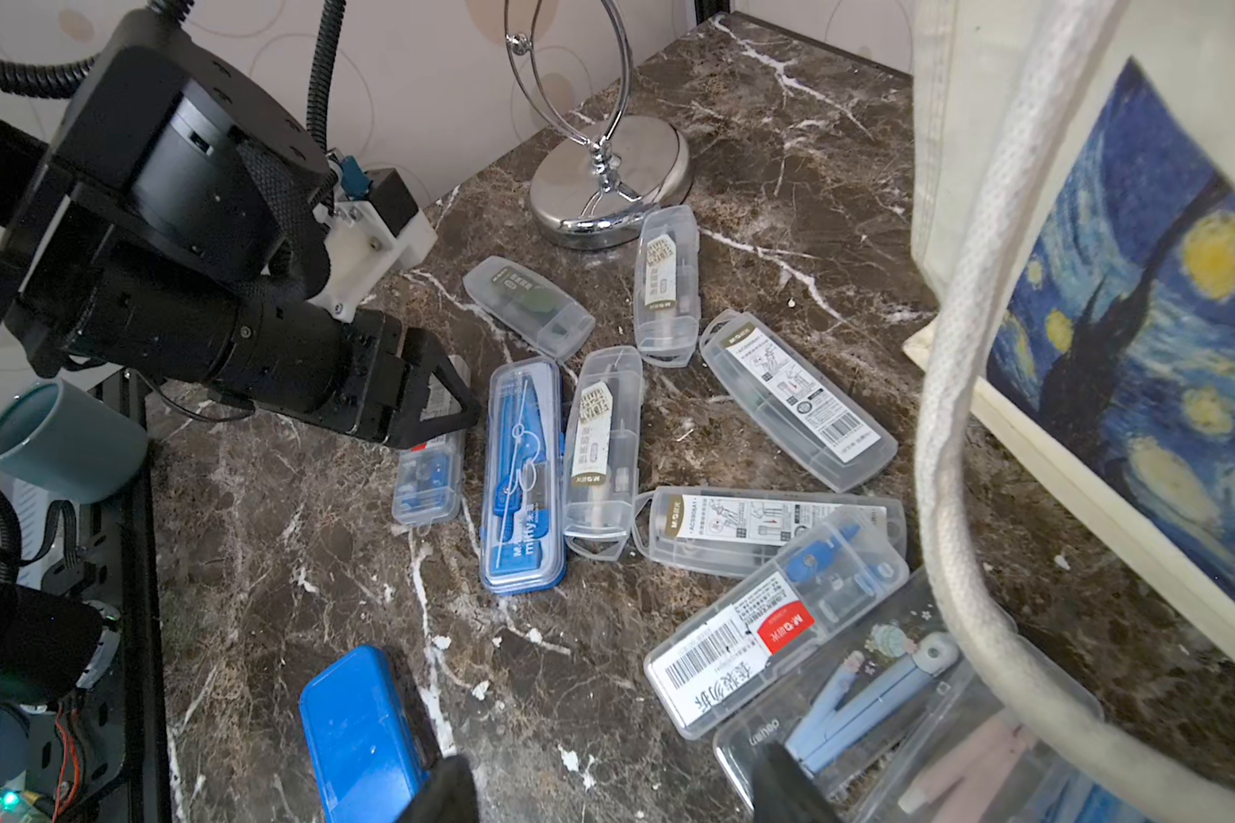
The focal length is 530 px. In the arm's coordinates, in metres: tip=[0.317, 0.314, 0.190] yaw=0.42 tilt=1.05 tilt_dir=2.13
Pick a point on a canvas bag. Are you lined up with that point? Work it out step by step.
Canvas bag: at (1186, 345)
Spot straight below the gripper: (704, 813)
Gap right in the image ≈ 0.159 m
Gap up in the image ≈ 0.103 m
Image right, in the arm's axes = (cos(yaw), sin(yaw)) = (cos(0.42), sin(0.42)) = (0.913, 0.408)
Image up, in the arm's axes = (-sin(yaw), cos(yaw)) = (-0.408, 0.913)
Move = gap right · image right + gap up · image up = 0.159 · (0.913, 0.408) + 0.103 · (-0.408, 0.913) = (0.103, 0.159) m
Goal = tip + move = (0.317, 0.314) + (0.103, 0.159) = (0.420, 0.473) m
Distance to move = √(0.103² + 0.159²) = 0.189 m
Lined up (within 0.02 m)? 0.189 ≥ 0.02, so no
